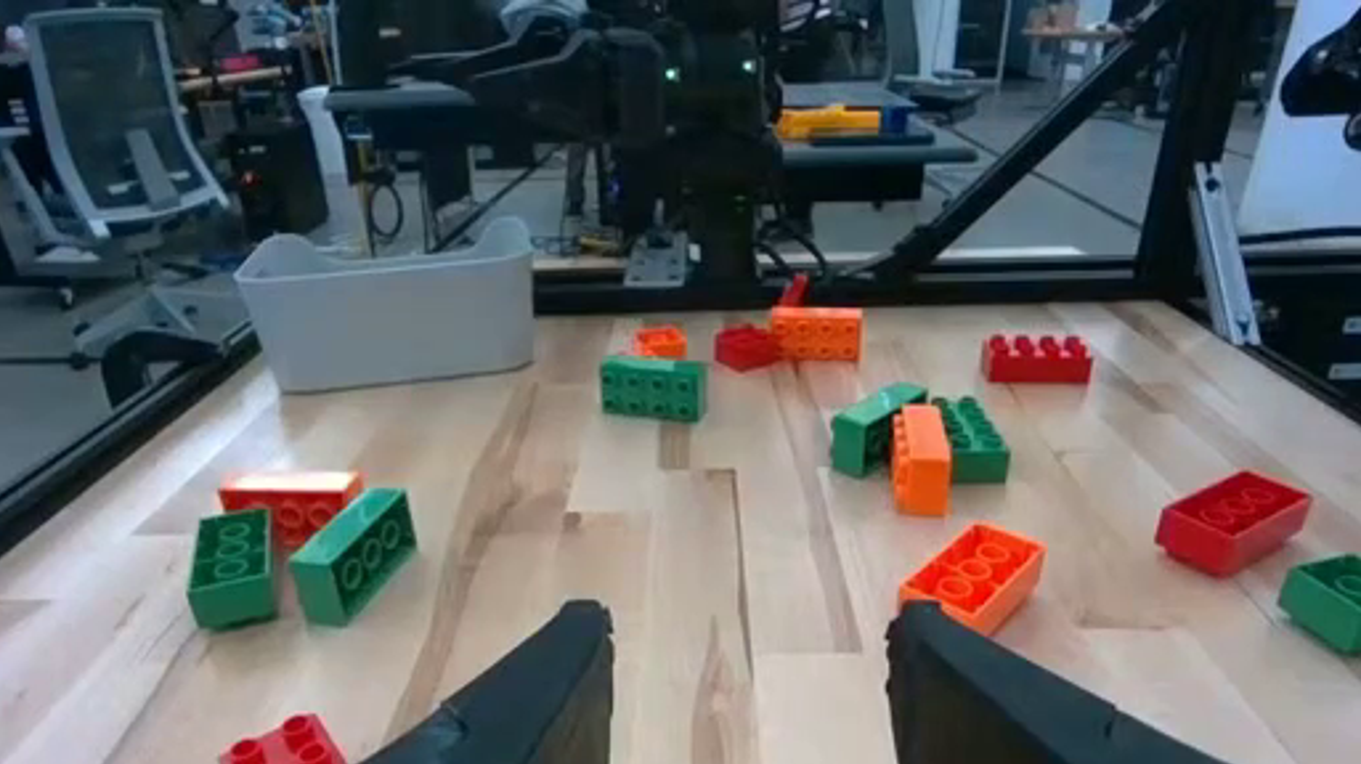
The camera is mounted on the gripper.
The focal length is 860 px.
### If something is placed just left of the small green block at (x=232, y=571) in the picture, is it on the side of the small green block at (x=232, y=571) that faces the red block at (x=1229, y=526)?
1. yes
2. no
2

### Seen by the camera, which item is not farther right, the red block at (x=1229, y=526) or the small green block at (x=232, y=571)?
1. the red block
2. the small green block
2

